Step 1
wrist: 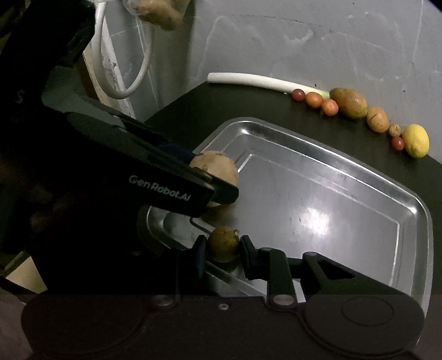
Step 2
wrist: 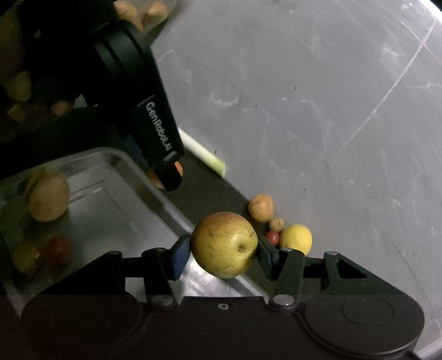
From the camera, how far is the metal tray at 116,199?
Relative to the camera, the metal tray at 116,199 sits at a depth of 8.3 inches.
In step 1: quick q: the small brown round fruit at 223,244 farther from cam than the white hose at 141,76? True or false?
False
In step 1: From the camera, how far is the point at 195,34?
Measured from the camera, the point at 195,34 is 13.6 inches away.
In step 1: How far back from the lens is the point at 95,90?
The camera's distance to the point at 95,90 comes out to 17.0 inches.
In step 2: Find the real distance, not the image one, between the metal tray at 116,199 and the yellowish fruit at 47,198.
The vector from the metal tray at 116,199 to the yellowish fruit at 47,198 has a length of 3.5 inches.
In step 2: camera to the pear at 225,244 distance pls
In camera coordinates, the pear at 225,244 has a depth of 4.9 inches.
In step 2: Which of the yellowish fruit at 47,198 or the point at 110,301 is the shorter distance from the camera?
Of the yellowish fruit at 47,198 and the point at 110,301, the camera is closer to the point at 110,301.
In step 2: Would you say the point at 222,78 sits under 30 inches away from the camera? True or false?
True
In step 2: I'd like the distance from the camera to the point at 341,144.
The point at 341,144 sits 10.7 inches from the camera.
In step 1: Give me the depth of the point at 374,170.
Looking through the camera, the point at 374,170 is about 7.9 inches away.
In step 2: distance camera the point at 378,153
The photo places the point at 378,153 at a depth of 9.7 inches.
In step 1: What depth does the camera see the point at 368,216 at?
The depth at the point at 368,216 is 7.1 inches.
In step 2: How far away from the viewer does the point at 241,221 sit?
From the lens, the point at 241,221 is about 5.3 inches away.
